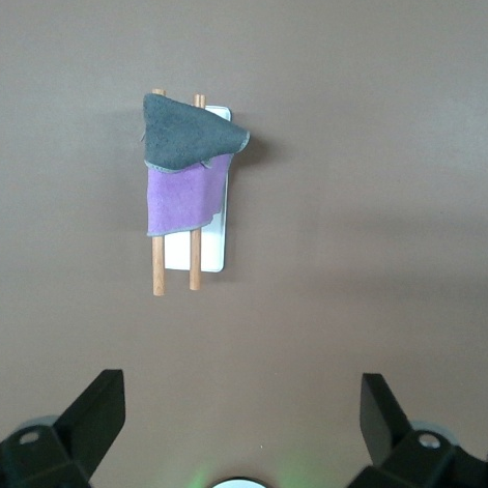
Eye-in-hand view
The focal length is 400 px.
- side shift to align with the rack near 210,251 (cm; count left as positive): 7.8
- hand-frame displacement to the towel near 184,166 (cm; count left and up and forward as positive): 8.7, 12.5, 30.8
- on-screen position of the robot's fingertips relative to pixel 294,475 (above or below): above
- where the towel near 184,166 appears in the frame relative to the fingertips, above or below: above
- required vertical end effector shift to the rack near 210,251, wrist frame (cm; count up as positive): 1.3
